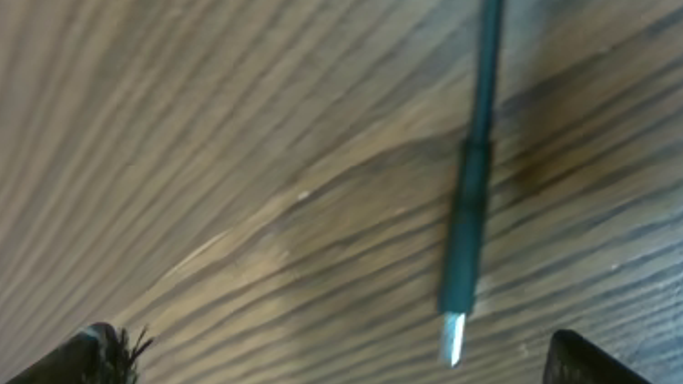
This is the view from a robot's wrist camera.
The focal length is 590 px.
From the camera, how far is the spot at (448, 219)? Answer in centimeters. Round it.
I'd estimate 14 cm.
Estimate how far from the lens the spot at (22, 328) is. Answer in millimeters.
The camera is 233 mm from the spot at (22, 328).
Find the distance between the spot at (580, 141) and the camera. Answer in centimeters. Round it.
I'd estimate 12 cm.
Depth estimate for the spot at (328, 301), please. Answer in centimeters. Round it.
I'd say 16 cm.
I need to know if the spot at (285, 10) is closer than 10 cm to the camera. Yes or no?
no
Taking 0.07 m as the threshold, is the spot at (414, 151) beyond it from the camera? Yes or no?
yes
